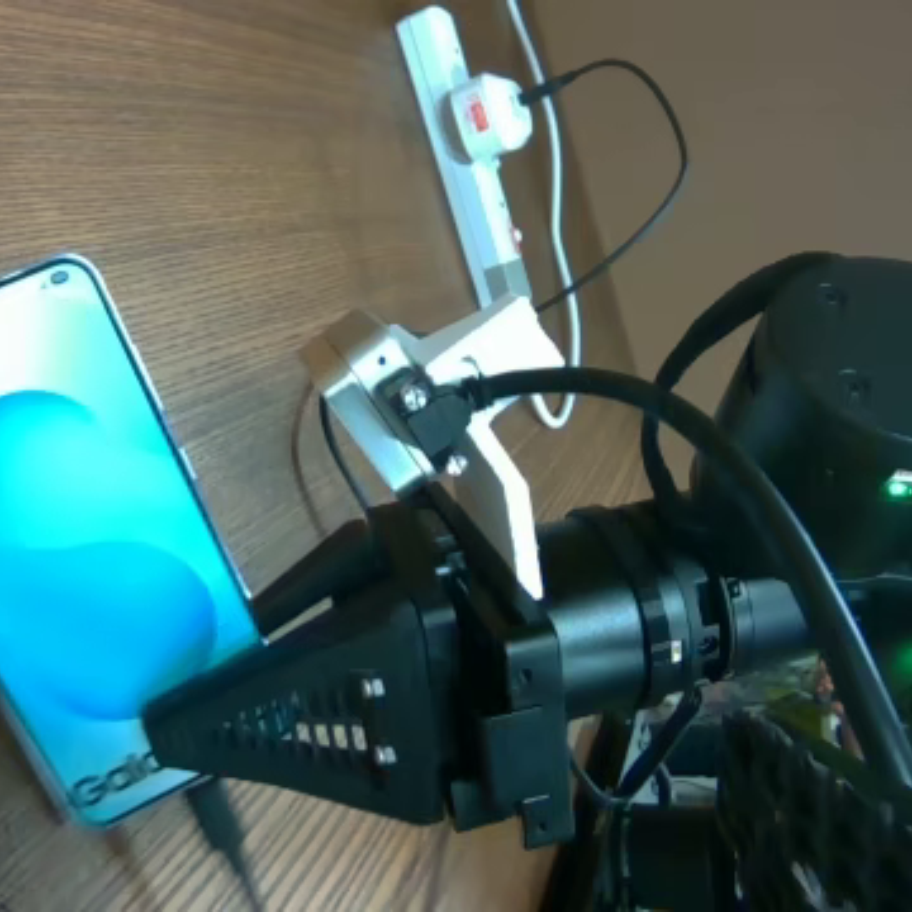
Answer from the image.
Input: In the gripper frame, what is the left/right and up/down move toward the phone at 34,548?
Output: It's 7.6 cm to the left and 3.4 cm down.
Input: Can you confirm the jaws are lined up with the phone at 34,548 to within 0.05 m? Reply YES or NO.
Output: NO
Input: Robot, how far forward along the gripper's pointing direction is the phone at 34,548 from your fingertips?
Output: 9.7 cm ahead.
